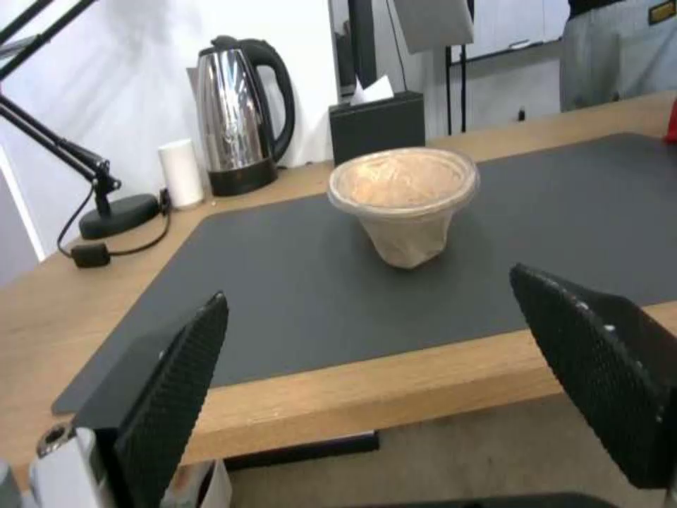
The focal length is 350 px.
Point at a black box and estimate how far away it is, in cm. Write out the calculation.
Pixel: (386, 124)
Edge pixels: (331, 136), (424, 117)
Span in pixels = √((424 - 331)² + (136 - 117)²) = 95 px
Physical span ≈ 19.7 cm
Distance = focal length × physical span / span in pixels = 350 × 19.7 / 95 = 72.6 cm
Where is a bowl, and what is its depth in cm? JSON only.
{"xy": [405, 192], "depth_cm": 43.8}
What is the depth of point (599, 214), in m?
0.372
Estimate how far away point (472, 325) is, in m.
0.267
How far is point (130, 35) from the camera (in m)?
0.762
